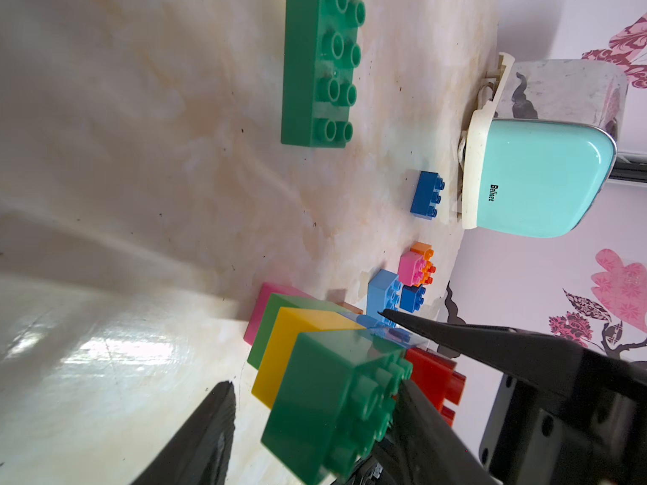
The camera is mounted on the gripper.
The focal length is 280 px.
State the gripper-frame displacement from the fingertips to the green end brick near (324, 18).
right 5 millimeters, up 111 millimeters, forward 79 millimeters
